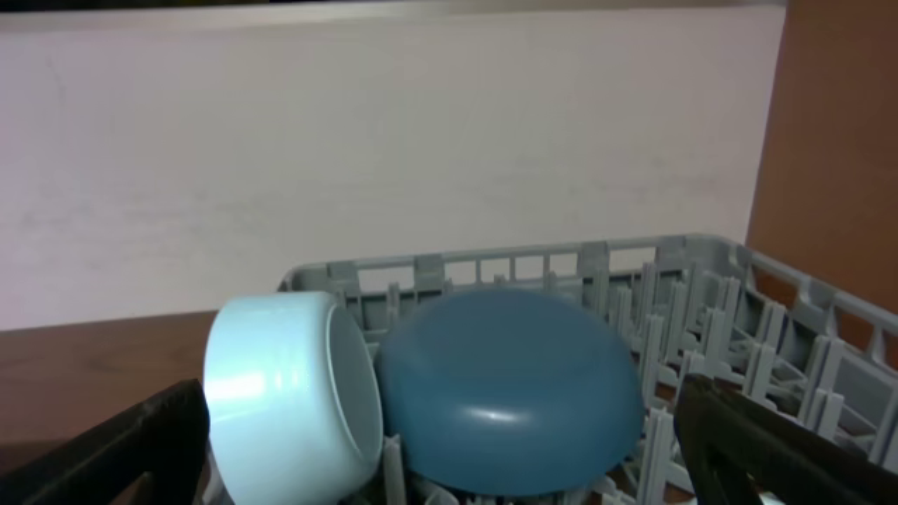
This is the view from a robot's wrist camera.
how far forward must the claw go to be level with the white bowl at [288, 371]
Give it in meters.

0.079 m

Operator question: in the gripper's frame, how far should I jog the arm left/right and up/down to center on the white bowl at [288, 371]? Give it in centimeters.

6.5 cm left, 5.3 cm down

